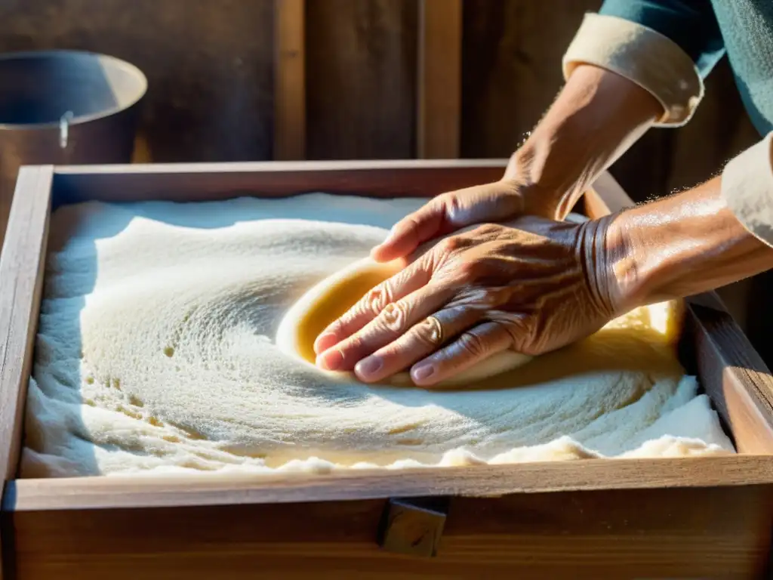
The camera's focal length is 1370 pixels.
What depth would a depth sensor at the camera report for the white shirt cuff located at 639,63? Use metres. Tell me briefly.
Roughly 1.017 m.
